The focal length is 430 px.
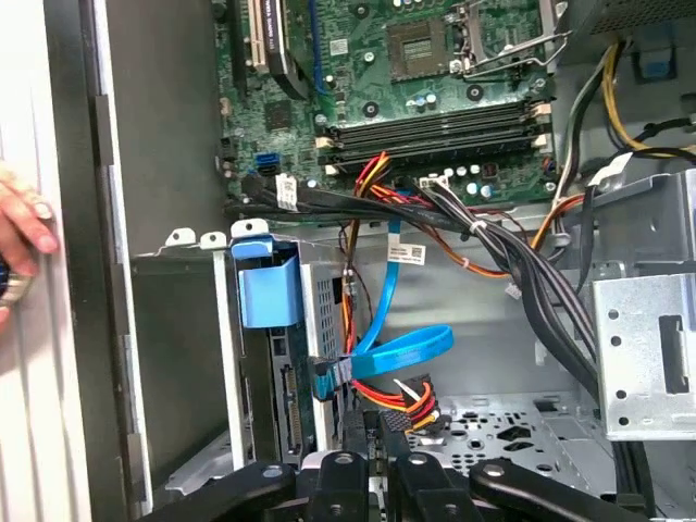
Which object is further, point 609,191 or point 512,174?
point 512,174

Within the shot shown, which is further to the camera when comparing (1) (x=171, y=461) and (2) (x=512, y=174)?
(2) (x=512, y=174)

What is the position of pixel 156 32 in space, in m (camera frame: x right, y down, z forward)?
(-0.113, -0.140, 0.256)

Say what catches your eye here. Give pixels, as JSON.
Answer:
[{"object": "flat blue cable", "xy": [405, 348]}]

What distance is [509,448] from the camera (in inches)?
9.97

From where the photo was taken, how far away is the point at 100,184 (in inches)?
7.48

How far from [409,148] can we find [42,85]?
34.9 centimetres

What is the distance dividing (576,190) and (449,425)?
0.184 m

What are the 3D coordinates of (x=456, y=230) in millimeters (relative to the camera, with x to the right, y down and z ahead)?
(66, -21, 256)

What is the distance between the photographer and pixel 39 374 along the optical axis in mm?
404

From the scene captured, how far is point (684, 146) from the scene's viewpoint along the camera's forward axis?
0.285m

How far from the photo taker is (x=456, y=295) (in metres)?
0.325

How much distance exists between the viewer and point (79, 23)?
187 millimetres

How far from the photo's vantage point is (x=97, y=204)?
18.7 centimetres

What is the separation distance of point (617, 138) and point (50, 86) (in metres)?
0.309

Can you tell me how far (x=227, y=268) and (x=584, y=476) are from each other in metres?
0.191

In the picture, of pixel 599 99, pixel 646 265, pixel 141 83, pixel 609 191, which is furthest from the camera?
pixel 599 99

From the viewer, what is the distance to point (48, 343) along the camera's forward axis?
0.401 meters
